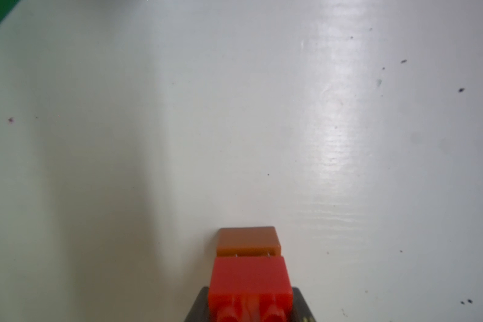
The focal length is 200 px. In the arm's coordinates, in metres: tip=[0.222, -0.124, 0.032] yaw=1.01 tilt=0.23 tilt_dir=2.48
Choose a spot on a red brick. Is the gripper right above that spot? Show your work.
Red brick: at (249, 278)
Spot straight below the gripper: (250, 297)
Offset right in the picture ≈ -0.001 m
Offset up in the picture ≈ 0.018 m
Picture right, in the arm's axes = (cos(yaw), sin(yaw)) = (cos(1.01), sin(1.01)) = (0.532, 0.847)
Picture up, in the arm's axes = (-sin(yaw), cos(yaw)) = (-0.847, 0.532)
Move = offset right × picture right + offset up × picture up = -0.001 × (0.532, 0.847) + 0.018 × (-0.847, 0.532) = (-0.016, 0.009) m
New position = tip + move = (0.222, -0.124) + (-0.016, 0.009) = (0.206, -0.115) m
Length of the move = √((-0.016)² + 0.009²) = 0.018 m
Lined up (within 0.02 m)? 0.018 < 0.02, so yes
